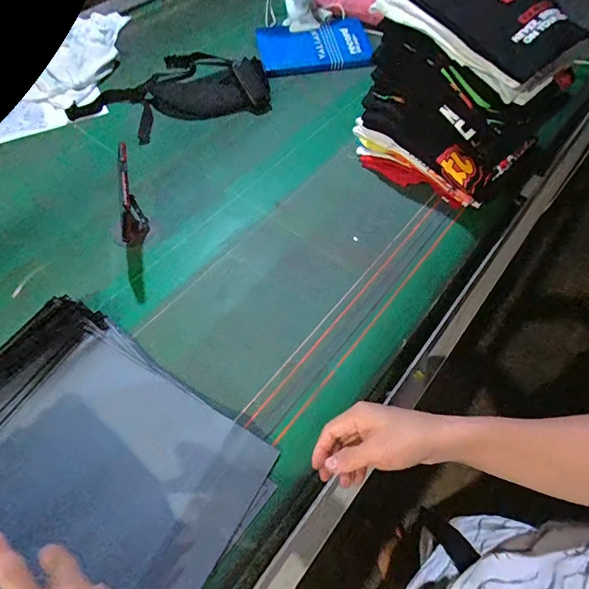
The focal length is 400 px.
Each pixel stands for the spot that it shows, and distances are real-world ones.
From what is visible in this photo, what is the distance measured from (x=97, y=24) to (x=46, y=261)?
766 millimetres

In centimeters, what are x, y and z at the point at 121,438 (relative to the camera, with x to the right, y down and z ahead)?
(-23.1, 19.2, 53.1)

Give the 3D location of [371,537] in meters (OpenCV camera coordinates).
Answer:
(0.229, 0.719, 1.178)

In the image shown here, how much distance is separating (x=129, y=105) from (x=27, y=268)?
0.450m

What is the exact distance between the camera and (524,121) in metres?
0.634

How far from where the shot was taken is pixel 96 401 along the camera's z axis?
55.4cm

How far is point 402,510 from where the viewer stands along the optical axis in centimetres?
119.9

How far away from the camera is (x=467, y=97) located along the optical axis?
2.066 ft

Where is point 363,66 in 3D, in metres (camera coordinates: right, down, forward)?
(0.164, -0.539, 0.942)

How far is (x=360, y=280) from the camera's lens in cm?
67.4

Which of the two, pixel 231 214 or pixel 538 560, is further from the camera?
pixel 231 214

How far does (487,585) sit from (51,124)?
1.091 m

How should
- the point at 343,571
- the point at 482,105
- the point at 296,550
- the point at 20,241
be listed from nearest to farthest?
the point at 296,550 < the point at 482,105 < the point at 20,241 < the point at 343,571

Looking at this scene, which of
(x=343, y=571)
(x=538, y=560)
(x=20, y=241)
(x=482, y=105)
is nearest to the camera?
(x=538, y=560)

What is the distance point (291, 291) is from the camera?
69.1cm

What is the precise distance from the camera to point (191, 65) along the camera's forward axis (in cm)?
99.8

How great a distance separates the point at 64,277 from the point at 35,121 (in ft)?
1.503

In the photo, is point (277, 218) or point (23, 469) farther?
point (277, 218)

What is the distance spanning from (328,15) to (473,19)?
1.978ft

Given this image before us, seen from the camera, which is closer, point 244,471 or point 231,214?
point 244,471

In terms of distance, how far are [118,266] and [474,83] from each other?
2.123 ft

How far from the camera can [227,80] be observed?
0.880 m

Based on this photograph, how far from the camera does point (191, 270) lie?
2.271ft
